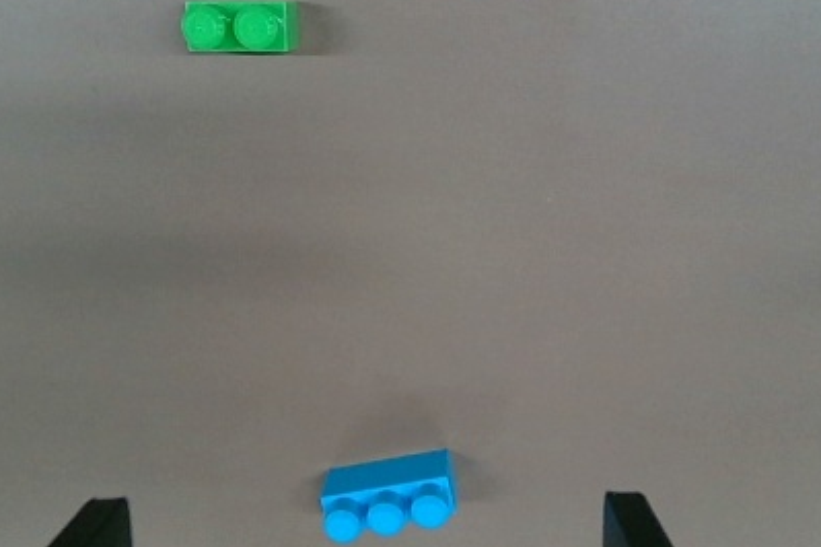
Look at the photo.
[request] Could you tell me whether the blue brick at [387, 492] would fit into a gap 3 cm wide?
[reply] no
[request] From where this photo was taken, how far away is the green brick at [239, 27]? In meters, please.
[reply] 0.476 m
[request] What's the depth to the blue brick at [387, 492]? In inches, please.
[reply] 22.3 in
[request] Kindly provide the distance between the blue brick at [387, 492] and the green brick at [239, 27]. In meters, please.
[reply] 0.335 m
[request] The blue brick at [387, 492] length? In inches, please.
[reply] 3.9 in
